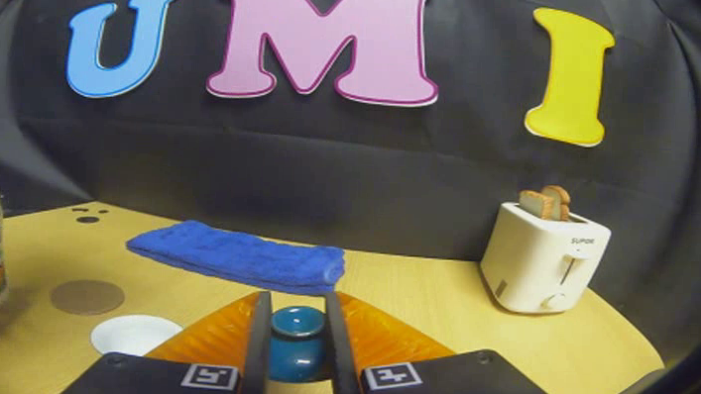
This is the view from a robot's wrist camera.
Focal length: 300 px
Judging by eye, the spot at (x=545, y=197) is 37.6 centimeters from the camera.
The camera sees the blue teacup lid at (x=296, y=343) at a depth of 11.3 centimeters.
From the camera's viewpoint, the closer of the wooden table at (x=452, y=314) and the folded blue towel at (x=238, y=257) is the wooden table.
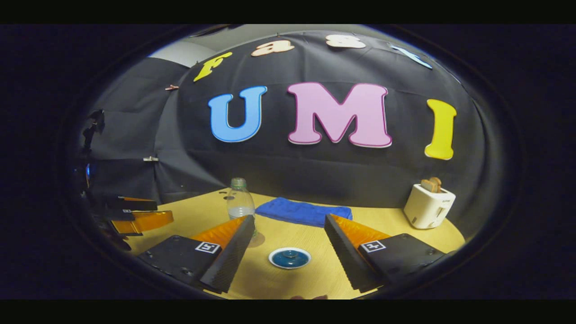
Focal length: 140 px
Judging by eye, the spot at (x=268, y=165) is 57.4 centimeters from the camera.
The camera sees the lid at (x=290, y=257) at a depth of 25.1 centimeters.
From the camera's viewpoint, the closer of the spot at (x=281, y=96) and the spot at (x=324, y=257) is the spot at (x=324, y=257).
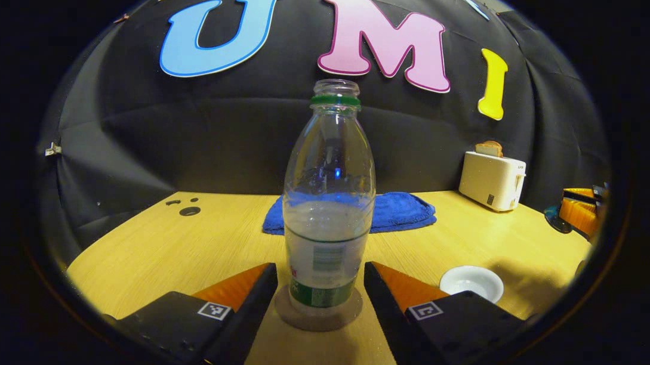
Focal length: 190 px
Judging by eye, the spot at (x=342, y=306) is 14.6 centimeters from the camera.
The camera sees the folded blue towel at (x=405, y=211) at a depth of 36.8 centimeters.
From the camera's viewpoint, the closer of the round coaster at (x=292, y=321) and the wooden table at (x=172, y=252) is the round coaster.
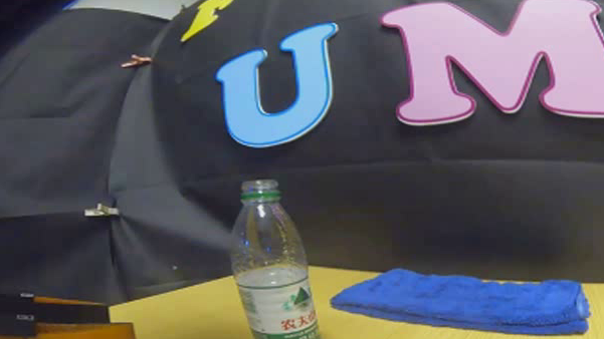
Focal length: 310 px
Judging by eye, the spot at (x=400, y=196) is 48.1 centimeters from the camera.
The camera sees the spot at (x=167, y=193) at a depth of 78.7 centimeters.
From the camera's viewpoint, the closer of the spot at (x=271, y=107) and the spot at (x=461, y=280) is the spot at (x=461, y=280).
